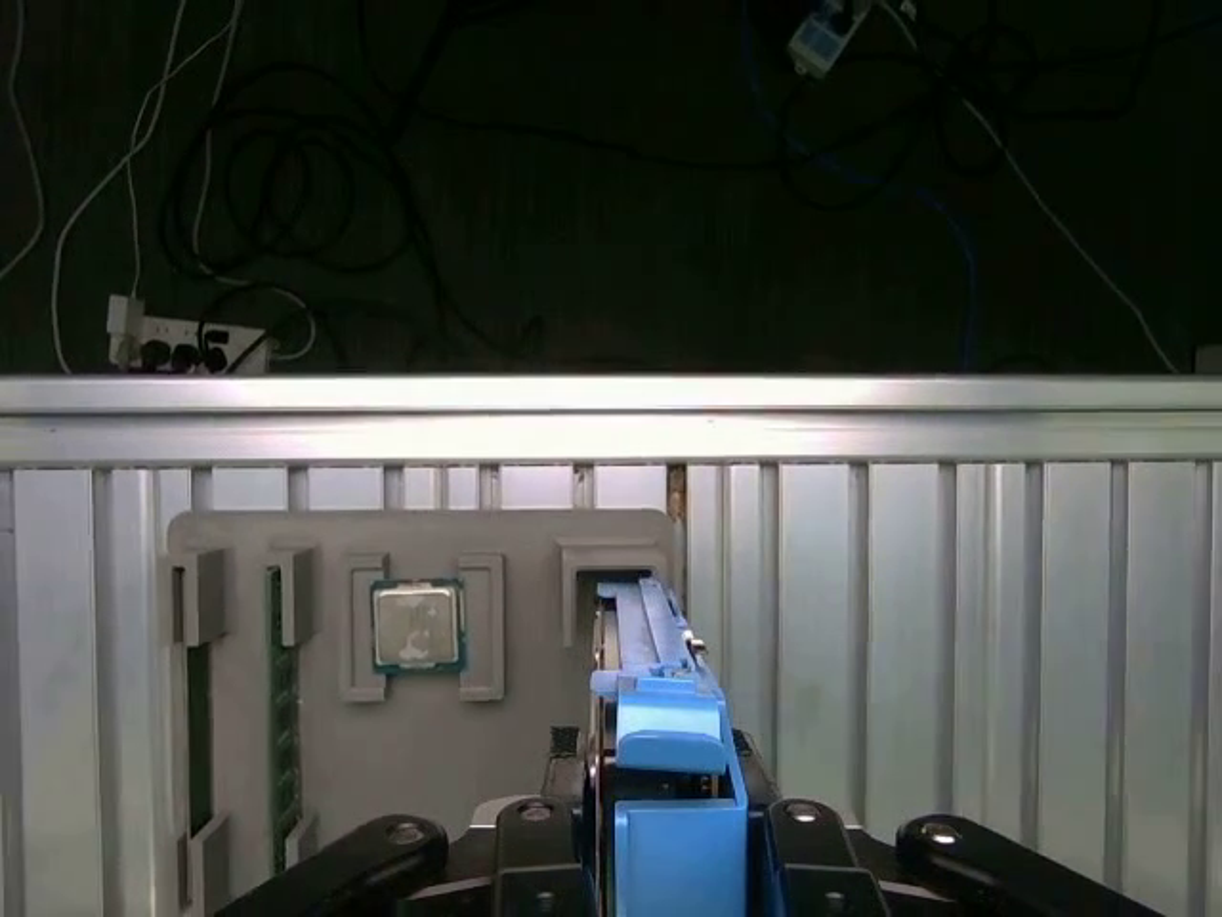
Say which is more distant from the camera: the disk seen at (659, 755) or the square processor chip seen at (419, 627). Answer in a sentence.
Between the disk seen at (659, 755) and the square processor chip seen at (419, 627), the one lying at greater depth is the square processor chip.
What's the minimum gripper opening that fits around the square processor chip seen at (419, 627)? Report lengths in inches. Answer in a sentence.
The estimated width of the square processor chip seen at (419, 627) is 1.4 inches.
From this vantage point, how far off is the grey tray seen at (510, 767)? Report lengths in inches. Answer in a sentence.
The distance from the camera to the grey tray seen at (510, 767) is 12.3 inches.
